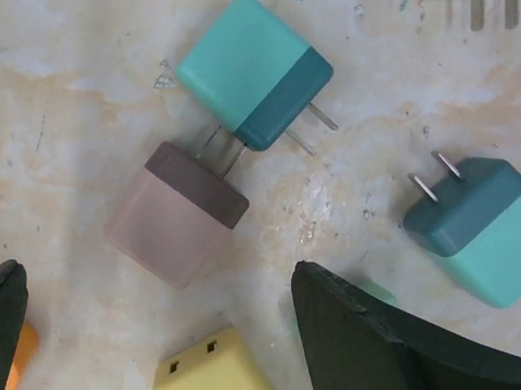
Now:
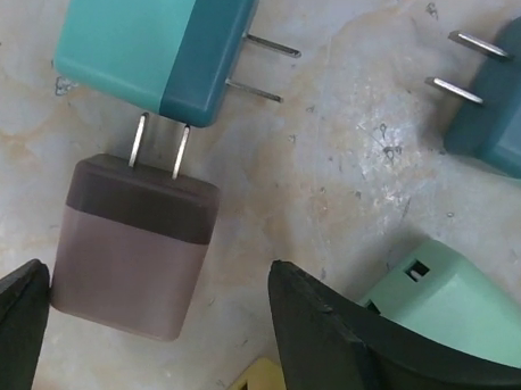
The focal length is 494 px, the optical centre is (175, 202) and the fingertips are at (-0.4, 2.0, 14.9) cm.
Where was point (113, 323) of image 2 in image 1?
[146, 263]
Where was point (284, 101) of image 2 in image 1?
[313, 154]
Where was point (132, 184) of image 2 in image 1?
[200, 171]
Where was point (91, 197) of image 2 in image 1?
[167, 168]
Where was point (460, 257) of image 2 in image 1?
[391, 296]
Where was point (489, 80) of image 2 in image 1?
[445, 189]
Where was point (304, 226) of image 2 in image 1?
[293, 244]
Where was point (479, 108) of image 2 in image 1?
[433, 204]
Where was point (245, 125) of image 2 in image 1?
[278, 160]
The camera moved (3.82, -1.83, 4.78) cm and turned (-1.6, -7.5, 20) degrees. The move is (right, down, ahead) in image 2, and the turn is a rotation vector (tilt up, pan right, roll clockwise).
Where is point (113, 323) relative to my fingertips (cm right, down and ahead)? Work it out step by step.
In image 1: (146, 263)
Lens distortion: small
Without the rotation = (146, 263) rotated by (1.6, 7.5, -20) degrees = (230, 245)
Parallax in x = 230 − 113 = 117 px
Pixels from centre = 230 − 175 = 55 px
Depth = (focal length × move right − pixels from centre × move ahead) ÷ parallax = (494 × 3.82 − 55 × 4.78) ÷ 117 = (1887.08 − 262.9) ÷ 117 = 1624.18 ÷ 117 = 13.9 cm
Right of the camera = (x − centre x) × depth ÷ focal length = (113 − 175) × 13.9 ÷ 494 = -1.7 cm
Down from the camera = (y − centre y) × depth ÷ focal length = (323 − 202) × 13.9 ÷ 494 = 3.4 cm
From the fingertips = (right, down, depth) − fingertips = (-1.7, 3.4, 13.9) − (-0.4, 2.0, 14.9) = (-1.3, 1.4, -1.0) cm
If I closed now, would that point be between the fingertips? yes
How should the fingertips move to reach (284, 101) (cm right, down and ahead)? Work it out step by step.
In image 1: (313, 154)
Lens distortion: small
Without the rotation = (313, 154) rotated by (1.6, 7.5, -20) degrees = (356, 80)
Parallax in x = 356 − 284 = 72 px
Pixels from centre = 356 − 175 = 181 px
Depth = (focal length × move right − pixels from centre × move ahead) ÷ parallax = (494 × 3.82 − 181 × 4.78) ÷ 72 = (1887.08 − 865.18) ÷ 72 = 1021.9 ÷ 72 = 14.2 cm
Right of the camera = (x − centre x) × depth ÷ focal length = (284 − 175) × 14.2 ÷ 494 = 3.1 cm
Down from the camera = (y − centre y) × depth ÷ focal length = (101 − 202) × 14.2 ÷ 494 = -2.9 cm
From the fingertips = (right, down, depth) − fingertips = (3.1, -2.9, 14.2) − (-0.4, 2.0, 14.9) = (3.5, -4.9, -0.7) cm
If I closed now, would that point be between the fingertips? no
